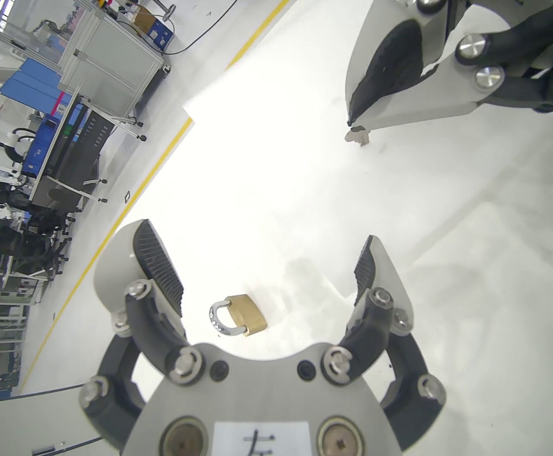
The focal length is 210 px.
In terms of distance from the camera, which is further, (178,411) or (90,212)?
(90,212)

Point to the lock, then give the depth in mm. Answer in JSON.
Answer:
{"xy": [241, 320], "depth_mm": 205}

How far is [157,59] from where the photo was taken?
7.554 feet

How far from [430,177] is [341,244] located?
91mm

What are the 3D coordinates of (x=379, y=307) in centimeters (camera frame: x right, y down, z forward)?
(4.3, 3.1, 8.0)

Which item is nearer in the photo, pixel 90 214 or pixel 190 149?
pixel 190 149

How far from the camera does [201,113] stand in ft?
1.202

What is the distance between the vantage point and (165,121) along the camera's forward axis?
2.117 meters

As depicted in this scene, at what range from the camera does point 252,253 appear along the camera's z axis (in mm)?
250

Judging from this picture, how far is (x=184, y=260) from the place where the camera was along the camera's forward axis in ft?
1.039

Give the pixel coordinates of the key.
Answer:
[357,135]

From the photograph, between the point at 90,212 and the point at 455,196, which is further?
the point at 90,212

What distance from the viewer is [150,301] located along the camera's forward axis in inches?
2.80

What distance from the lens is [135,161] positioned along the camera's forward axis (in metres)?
2.372

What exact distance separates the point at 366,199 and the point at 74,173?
335.3 cm

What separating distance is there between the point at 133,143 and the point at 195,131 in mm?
2809

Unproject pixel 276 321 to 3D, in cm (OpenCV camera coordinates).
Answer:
(0.8, 9.9, 21.8)

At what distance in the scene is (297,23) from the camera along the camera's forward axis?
0.934ft

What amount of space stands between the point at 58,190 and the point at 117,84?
5.976ft
